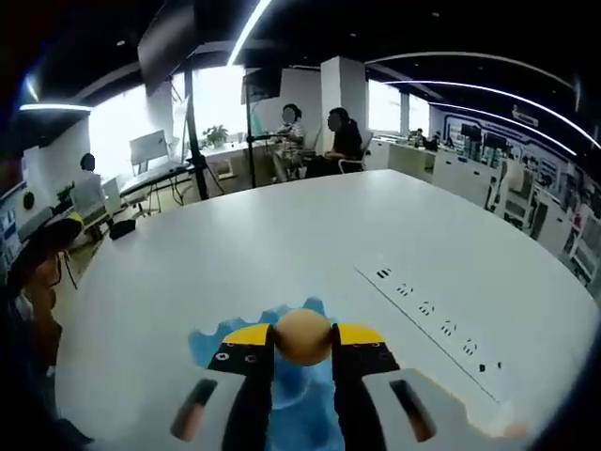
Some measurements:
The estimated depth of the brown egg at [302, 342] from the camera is 10 cm.
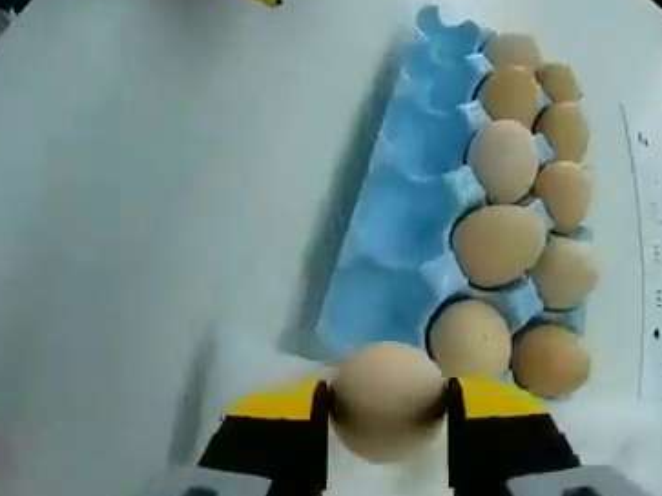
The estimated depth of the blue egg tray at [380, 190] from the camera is 19 cm.
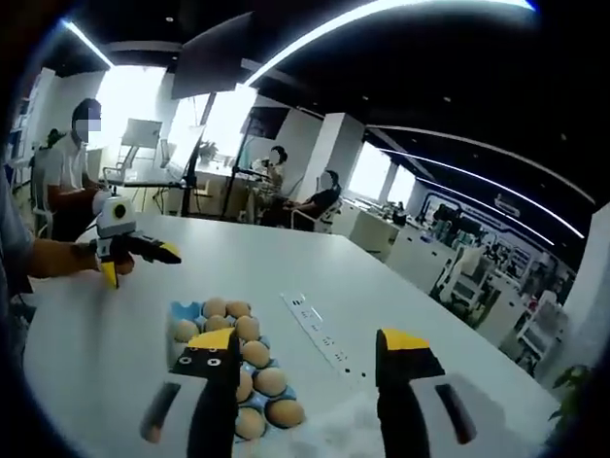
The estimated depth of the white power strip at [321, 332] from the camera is 38 cm.
